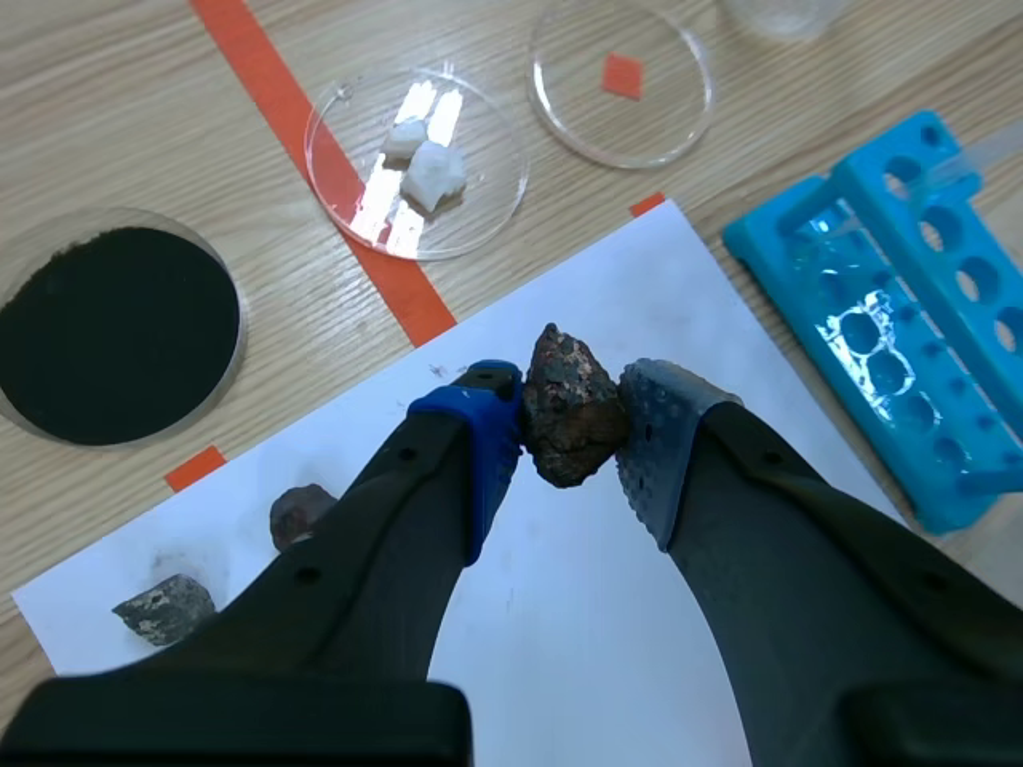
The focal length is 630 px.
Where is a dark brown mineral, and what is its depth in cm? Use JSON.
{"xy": [573, 414], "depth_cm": 13.3}
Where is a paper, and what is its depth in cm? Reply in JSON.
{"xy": [577, 643], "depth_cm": 23.8}
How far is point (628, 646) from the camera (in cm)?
24.2
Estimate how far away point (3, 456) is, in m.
0.21
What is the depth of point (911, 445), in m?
0.27
